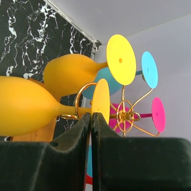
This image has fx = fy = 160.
Prompt: Please identify which of point (161, 78) and point (151, 22) is nearest the camera.
A: point (161, 78)
B: point (151, 22)
Response: A

Prompt: Estimate how far point (16, 98) lies from point (27, 113) in the physical scene.
Response: 20 millimeters

Prompt: Tell me how far into the scene point (16, 98) sits, measured from the camera.
A: 176 millimeters
B: 89 millimeters
C: 64 millimeters
D: 125 millimeters
Response: A

Prompt: What depth would a depth sensor at the camera report for point (11, 25)?
A: 1351 millimeters
B: 455 millimeters
C: 784 millimeters
Response: B

